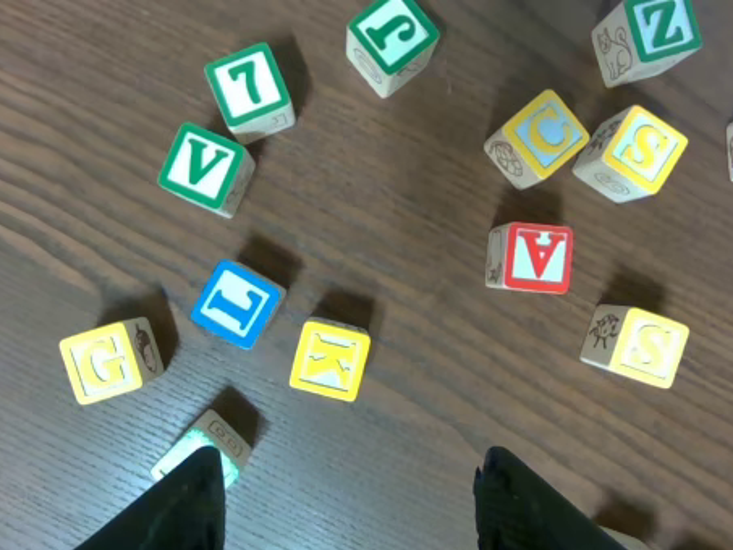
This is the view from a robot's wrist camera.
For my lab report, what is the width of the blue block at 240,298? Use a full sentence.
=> A grasp on the blue block at 240,298 requires a jaw opening of about 1.2 inches.
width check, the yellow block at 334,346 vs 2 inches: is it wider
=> nope
